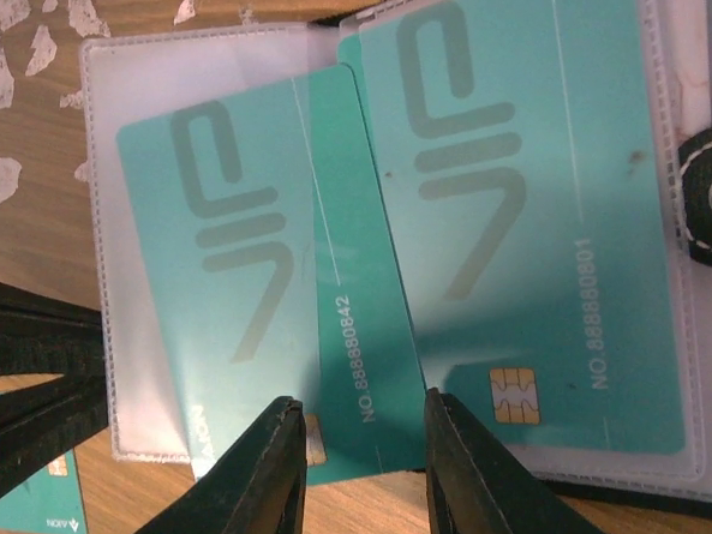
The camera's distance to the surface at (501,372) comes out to 3 inches.
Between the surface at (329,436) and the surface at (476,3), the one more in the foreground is the surface at (476,3).
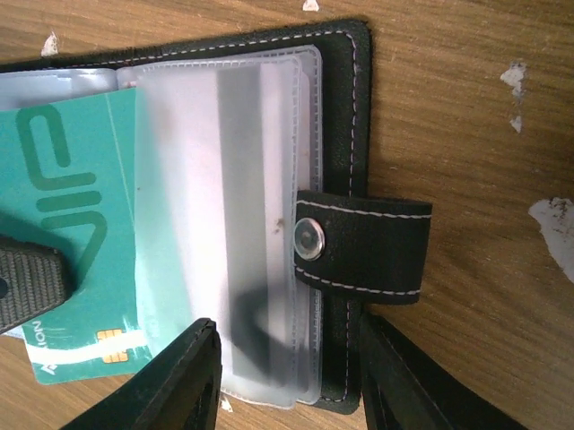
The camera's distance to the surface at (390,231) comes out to 3 inches.
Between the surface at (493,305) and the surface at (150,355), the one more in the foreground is the surface at (493,305).
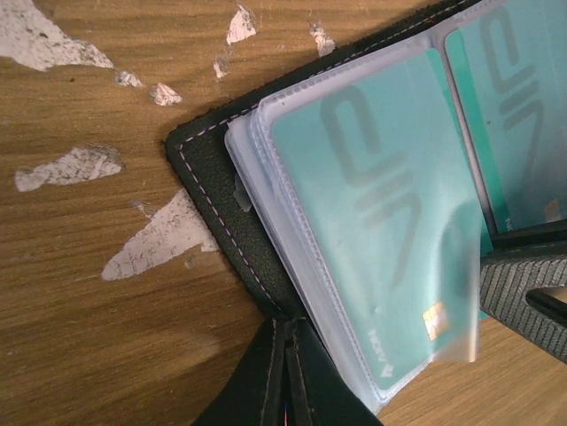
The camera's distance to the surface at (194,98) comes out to 3 inches.
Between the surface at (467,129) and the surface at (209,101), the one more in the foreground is the surface at (209,101).
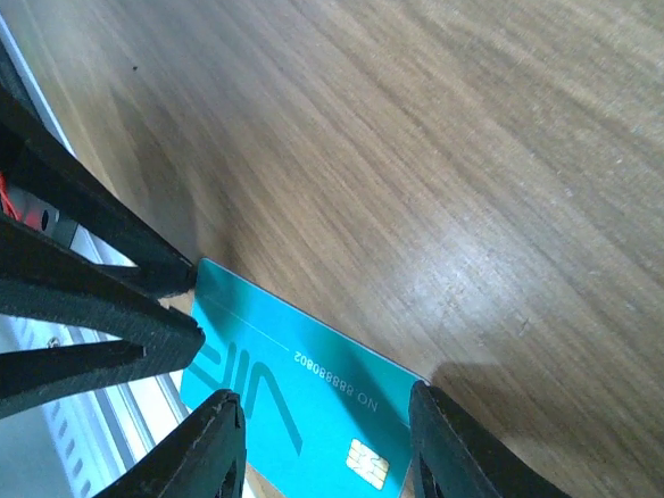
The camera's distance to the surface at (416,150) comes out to 4 inches.
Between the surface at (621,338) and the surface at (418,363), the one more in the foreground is the surface at (621,338).
